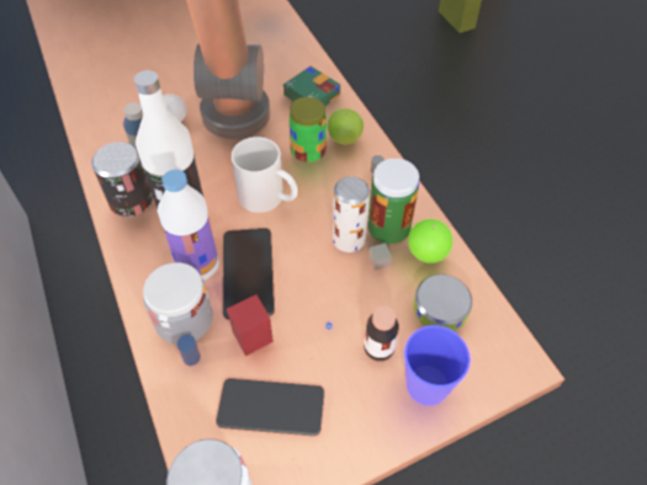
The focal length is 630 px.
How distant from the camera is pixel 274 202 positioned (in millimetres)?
1059

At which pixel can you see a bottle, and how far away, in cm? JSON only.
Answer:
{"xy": [187, 225], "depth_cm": 87.2}

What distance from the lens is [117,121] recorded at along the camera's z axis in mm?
1188

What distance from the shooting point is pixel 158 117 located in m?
0.852

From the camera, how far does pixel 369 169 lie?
1.123m

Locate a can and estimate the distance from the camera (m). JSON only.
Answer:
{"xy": [122, 179], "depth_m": 0.981}

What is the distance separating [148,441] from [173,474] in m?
1.137

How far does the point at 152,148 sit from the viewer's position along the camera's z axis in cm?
87.8

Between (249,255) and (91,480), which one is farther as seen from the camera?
(91,480)

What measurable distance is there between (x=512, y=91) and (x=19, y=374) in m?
2.076

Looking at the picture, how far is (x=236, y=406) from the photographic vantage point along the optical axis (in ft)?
2.853

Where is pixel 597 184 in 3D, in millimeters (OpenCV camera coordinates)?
(1016, -217, 2297)

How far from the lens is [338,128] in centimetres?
111.2

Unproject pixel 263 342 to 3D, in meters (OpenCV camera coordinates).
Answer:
(-0.086, 0.142, 0.916)

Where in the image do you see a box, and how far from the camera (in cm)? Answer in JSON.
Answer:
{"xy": [312, 86], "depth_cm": 120.3}

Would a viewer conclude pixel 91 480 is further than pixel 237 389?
Yes

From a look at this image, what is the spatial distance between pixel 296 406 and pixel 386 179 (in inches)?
13.61

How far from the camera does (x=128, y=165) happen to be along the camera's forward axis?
0.979 m

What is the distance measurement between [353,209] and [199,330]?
280 millimetres
